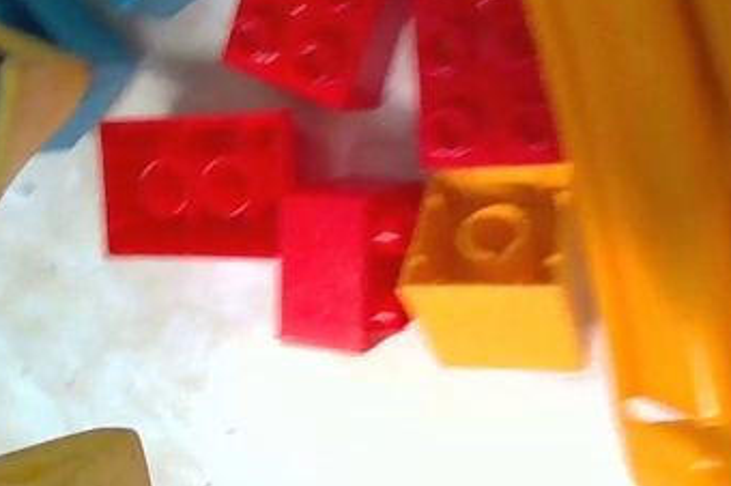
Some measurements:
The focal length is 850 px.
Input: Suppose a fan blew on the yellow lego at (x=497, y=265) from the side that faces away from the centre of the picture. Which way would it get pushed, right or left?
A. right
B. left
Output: B.
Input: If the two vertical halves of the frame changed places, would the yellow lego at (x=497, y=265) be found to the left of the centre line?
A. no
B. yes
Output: B.
